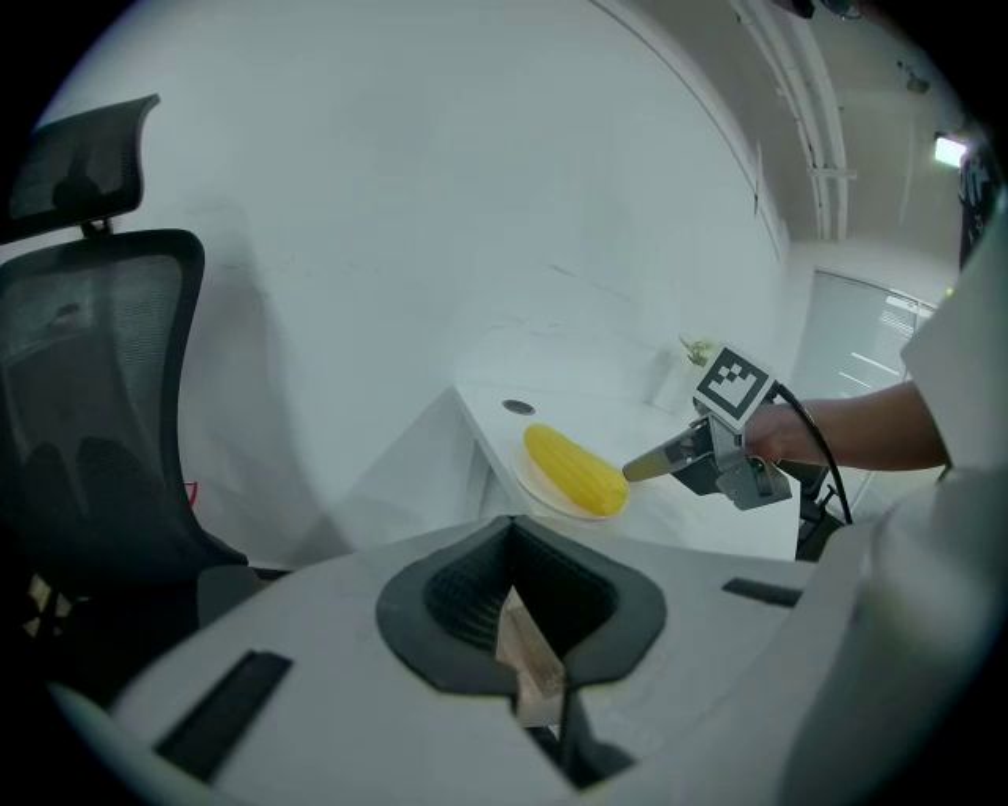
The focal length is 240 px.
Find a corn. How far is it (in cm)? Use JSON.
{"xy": [583, 477], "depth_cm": 24.1}
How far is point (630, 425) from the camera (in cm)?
56.9
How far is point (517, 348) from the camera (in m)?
0.57
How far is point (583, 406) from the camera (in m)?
0.61
